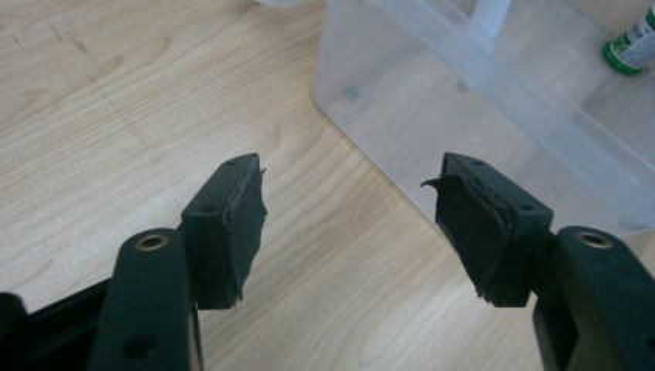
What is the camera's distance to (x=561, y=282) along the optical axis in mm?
65

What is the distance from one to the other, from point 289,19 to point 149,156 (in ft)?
0.479

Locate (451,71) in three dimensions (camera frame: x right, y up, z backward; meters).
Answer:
(0.050, 0.045, -0.133)

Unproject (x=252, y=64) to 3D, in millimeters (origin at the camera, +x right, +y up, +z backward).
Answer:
(-49, 81, -225)

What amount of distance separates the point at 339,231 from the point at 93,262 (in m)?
0.121

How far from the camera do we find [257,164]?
102mm

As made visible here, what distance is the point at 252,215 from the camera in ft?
0.303

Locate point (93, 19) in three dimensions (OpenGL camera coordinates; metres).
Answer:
(-0.152, 0.108, -0.217)

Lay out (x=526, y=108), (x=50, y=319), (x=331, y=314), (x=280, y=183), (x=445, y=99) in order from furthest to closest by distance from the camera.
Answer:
(x=280, y=183)
(x=331, y=314)
(x=445, y=99)
(x=526, y=108)
(x=50, y=319)

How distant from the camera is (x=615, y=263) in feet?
0.205

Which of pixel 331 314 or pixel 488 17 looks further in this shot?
pixel 331 314

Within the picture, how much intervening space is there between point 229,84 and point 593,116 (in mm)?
285

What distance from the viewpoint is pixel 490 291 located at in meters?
0.082

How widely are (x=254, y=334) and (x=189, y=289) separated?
10.8 cm

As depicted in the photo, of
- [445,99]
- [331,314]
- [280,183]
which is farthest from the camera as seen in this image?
[280,183]

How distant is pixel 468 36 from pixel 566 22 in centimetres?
29.5

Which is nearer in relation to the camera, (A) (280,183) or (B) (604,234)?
(B) (604,234)

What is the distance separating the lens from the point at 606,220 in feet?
0.394

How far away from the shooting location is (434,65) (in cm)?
13.8

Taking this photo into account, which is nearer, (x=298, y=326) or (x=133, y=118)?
(x=298, y=326)

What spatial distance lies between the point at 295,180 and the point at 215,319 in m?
0.083

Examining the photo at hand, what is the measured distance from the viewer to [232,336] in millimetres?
153

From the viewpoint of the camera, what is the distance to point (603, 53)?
309mm
